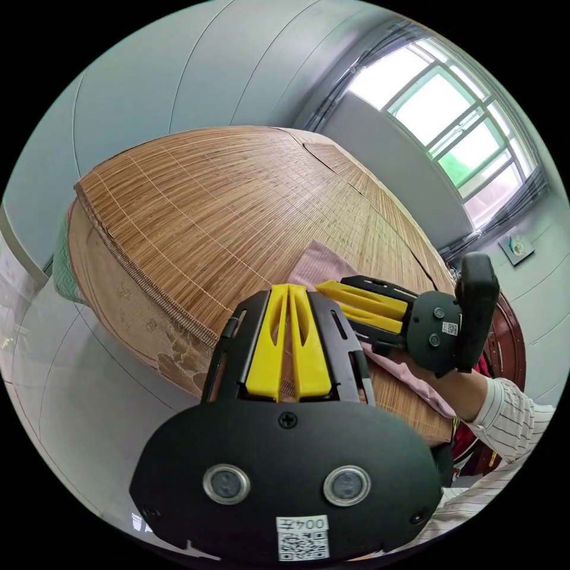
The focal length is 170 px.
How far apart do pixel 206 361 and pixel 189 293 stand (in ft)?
0.27

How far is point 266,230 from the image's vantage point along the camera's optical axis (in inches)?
11.22

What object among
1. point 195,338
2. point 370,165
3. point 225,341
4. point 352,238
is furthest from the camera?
point 370,165

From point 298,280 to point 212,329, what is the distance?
0.15 meters

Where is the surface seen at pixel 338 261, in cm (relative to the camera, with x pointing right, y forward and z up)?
(10.5, 32.3, 5.8)

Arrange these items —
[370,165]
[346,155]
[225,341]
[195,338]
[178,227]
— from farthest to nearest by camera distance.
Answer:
[370,165] → [346,155] → [178,227] → [195,338] → [225,341]

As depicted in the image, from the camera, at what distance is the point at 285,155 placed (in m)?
0.47

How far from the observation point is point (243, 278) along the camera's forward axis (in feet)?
0.74

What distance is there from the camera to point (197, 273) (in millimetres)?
196

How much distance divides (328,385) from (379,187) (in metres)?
1.50

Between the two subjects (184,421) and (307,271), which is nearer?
(184,421)

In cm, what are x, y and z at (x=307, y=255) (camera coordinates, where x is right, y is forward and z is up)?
(3.9, 29.8, 6.3)

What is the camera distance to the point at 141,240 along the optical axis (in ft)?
0.55

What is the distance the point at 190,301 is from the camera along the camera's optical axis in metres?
0.18

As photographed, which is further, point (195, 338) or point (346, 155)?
point (346, 155)

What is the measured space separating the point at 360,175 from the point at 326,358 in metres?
1.25

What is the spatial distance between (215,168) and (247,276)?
0.859 ft

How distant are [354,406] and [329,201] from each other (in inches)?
20.70

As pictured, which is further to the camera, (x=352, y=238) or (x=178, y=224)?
(x=352, y=238)

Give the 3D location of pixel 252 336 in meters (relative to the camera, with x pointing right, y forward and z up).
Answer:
(-0.017, 0.082, -0.023)

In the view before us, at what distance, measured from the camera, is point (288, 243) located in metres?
0.30

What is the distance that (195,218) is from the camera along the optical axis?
0.732ft

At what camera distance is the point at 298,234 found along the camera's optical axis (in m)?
0.32
